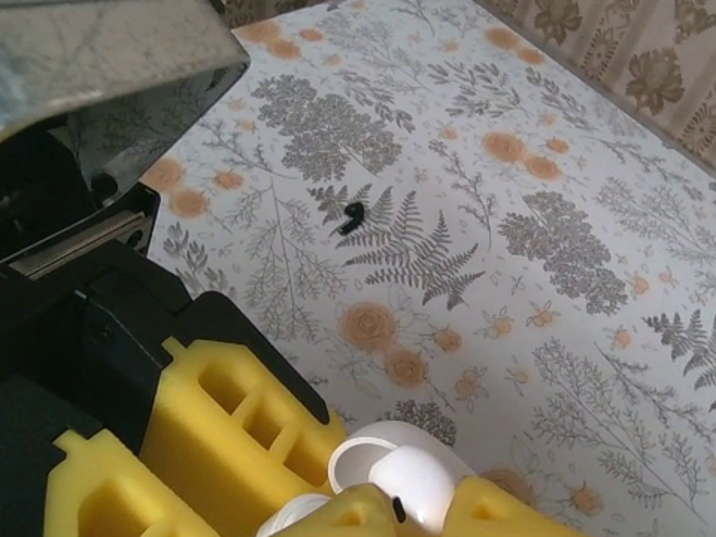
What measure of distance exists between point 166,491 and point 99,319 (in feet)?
0.11

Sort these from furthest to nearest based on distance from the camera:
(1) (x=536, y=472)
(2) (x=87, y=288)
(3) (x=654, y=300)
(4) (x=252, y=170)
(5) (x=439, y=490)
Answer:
1. (4) (x=252, y=170)
2. (3) (x=654, y=300)
3. (1) (x=536, y=472)
4. (2) (x=87, y=288)
5. (5) (x=439, y=490)

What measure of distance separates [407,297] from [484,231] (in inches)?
3.77

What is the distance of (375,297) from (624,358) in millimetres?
192

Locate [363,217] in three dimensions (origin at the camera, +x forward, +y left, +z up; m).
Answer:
(0.473, -0.005, 0.041)

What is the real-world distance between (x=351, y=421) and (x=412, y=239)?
0.530ft

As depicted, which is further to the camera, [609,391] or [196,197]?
[196,197]

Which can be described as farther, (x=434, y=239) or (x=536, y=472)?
(x=434, y=239)

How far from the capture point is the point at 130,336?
0.11 m

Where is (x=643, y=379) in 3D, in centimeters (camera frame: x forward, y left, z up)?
(40.6, -20.9, -8.1)

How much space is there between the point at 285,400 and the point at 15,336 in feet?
0.17

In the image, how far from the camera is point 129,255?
120mm

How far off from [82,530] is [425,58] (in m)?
0.60

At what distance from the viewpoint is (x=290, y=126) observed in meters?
0.54

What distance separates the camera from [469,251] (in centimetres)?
46.5

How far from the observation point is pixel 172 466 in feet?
0.39

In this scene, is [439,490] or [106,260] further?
[106,260]

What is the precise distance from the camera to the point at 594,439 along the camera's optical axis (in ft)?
1.24

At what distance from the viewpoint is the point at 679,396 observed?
40.1cm

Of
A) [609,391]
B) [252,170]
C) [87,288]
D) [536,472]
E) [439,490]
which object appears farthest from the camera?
[252,170]

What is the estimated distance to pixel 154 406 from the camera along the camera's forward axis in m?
0.11

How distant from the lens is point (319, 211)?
47.8 centimetres

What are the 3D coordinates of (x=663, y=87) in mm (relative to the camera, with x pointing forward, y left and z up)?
(594, -321, 191)
